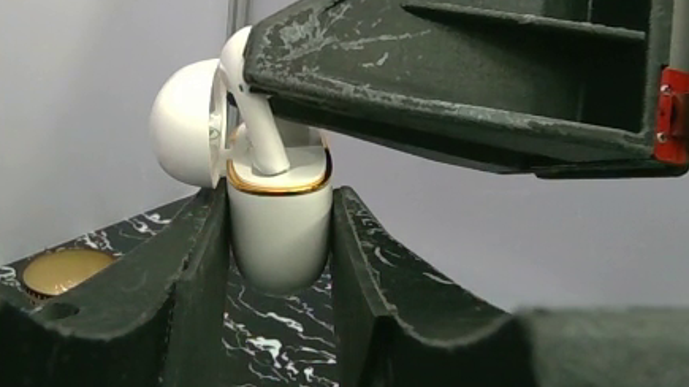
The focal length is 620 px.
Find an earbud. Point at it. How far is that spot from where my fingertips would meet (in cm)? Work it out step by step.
Where the fingertips would meet: pixel (277, 202), depth ~ 14.9 cm
Earbud: pixel (274, 164), depth ~ 12.4 cm
Ahead = object depth - fingertip depth = 12.4 - 14.9 = -2.5 cm
Right of the fingertips ~ 0.0 cm
Down from the fingertips ~ -1.1 cm
Distance = sqrt(ahead**2 + right**2 + down**2) = sqrt((-2.5)**2 + 0.0**2 + (-1.1)**2) = 2.7 cm
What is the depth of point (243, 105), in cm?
12.6
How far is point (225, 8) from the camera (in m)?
1.04
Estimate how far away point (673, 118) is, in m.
0.12
